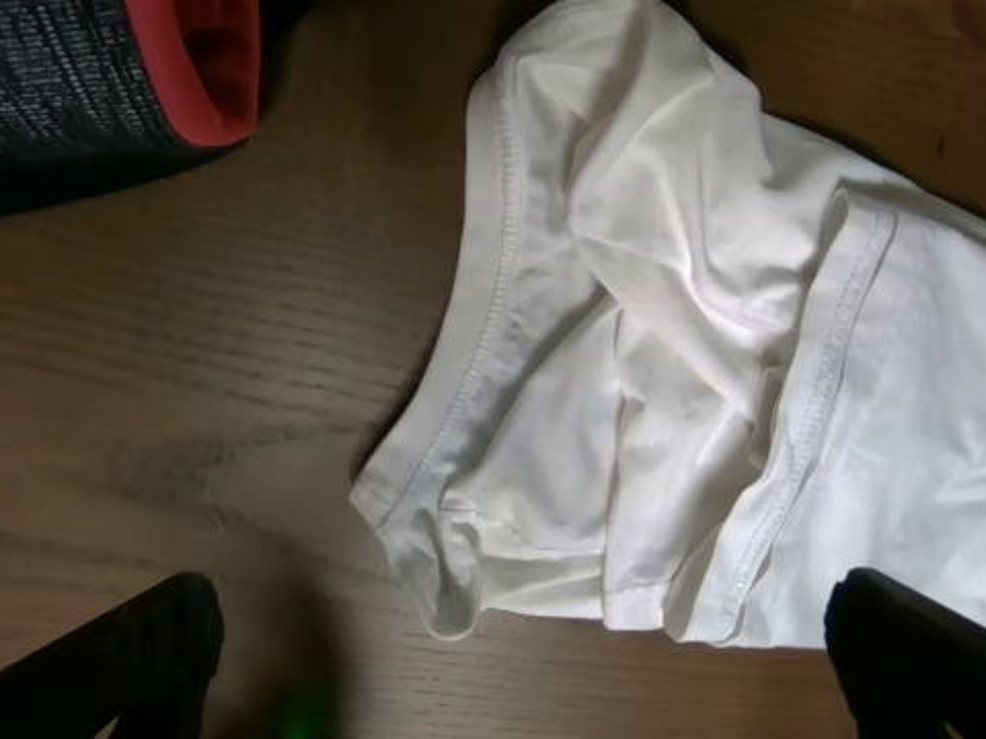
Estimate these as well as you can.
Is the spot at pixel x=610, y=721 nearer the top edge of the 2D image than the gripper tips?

no

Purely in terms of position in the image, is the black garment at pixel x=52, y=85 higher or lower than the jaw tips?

higher

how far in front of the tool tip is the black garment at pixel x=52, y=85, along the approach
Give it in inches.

2.2

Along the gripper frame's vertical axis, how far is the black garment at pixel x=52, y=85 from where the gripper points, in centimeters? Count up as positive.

6.6

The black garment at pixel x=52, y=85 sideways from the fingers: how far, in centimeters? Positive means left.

8.2

